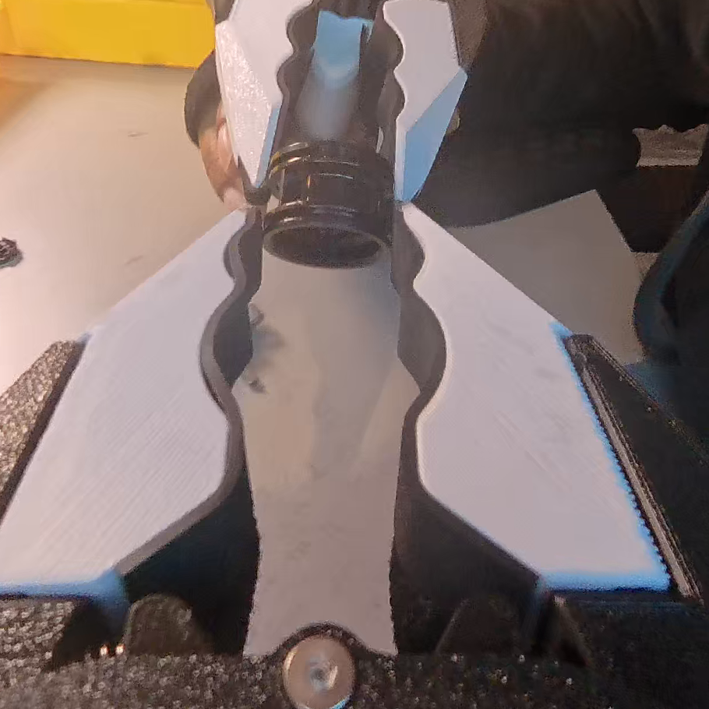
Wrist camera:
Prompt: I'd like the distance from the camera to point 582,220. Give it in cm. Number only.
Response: 34.3

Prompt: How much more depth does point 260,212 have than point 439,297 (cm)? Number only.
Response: 2.8

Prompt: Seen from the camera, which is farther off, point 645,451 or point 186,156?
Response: point 186,156

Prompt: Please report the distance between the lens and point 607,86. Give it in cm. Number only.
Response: 36.9

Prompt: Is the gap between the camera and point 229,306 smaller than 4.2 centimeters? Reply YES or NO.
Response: NO

